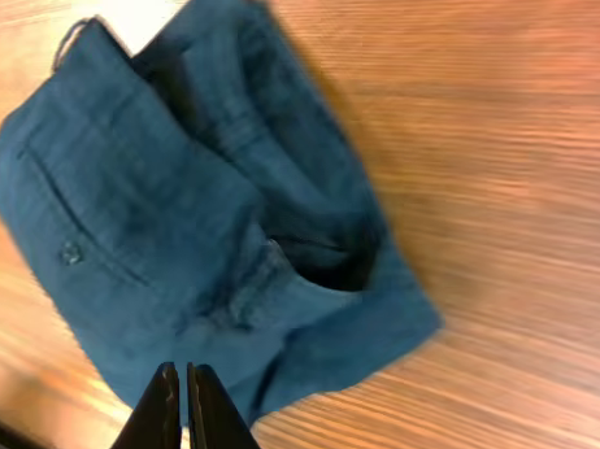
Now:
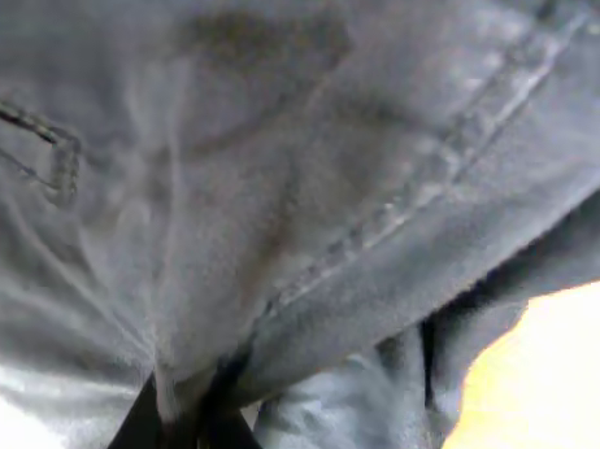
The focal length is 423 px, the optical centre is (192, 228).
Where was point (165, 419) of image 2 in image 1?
on the gripper
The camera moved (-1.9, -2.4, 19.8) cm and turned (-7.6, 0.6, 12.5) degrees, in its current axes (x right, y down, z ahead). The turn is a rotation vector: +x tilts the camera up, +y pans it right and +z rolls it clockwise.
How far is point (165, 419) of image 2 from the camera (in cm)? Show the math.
In image 1: it moves with the camera, so can't triangulate
Depth by eye ≈ 6.7 cm
